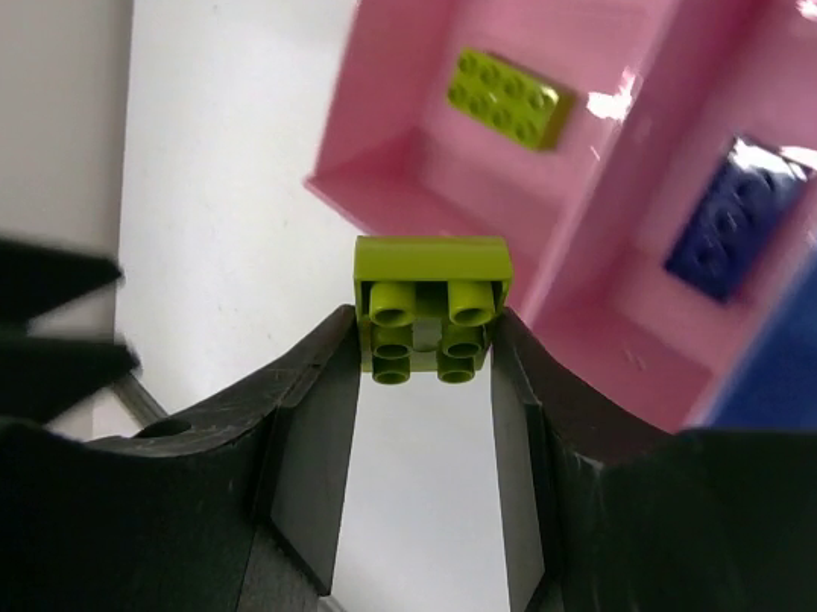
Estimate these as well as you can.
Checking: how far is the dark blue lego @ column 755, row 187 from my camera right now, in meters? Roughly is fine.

Depth: 0.24 meters.

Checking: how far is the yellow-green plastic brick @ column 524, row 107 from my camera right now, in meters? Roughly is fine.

Depth: 0.29 meters.

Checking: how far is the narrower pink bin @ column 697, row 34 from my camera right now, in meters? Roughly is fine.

Depth: 0.21 meters.

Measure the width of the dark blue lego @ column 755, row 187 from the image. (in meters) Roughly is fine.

It's about 0.03 meters across.

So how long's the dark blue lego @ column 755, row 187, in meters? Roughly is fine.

Best guess, 0.06 meters.

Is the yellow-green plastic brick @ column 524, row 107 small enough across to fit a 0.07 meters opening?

Yes.

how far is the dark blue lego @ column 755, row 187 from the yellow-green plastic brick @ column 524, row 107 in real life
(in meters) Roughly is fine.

roughly 0.11 meters

